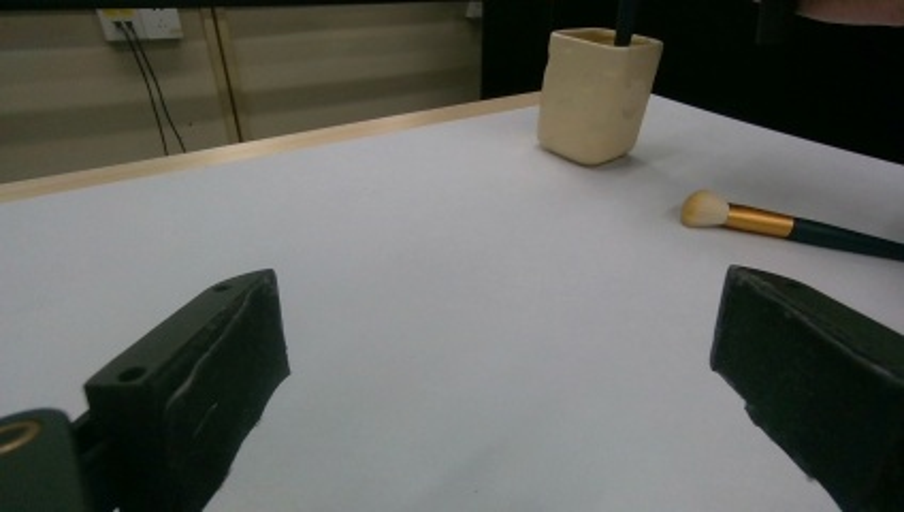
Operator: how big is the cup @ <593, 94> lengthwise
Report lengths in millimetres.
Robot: ~134 millimetres
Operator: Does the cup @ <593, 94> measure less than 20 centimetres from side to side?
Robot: yes
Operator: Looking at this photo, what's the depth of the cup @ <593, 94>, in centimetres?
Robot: ~40.3 centimetres
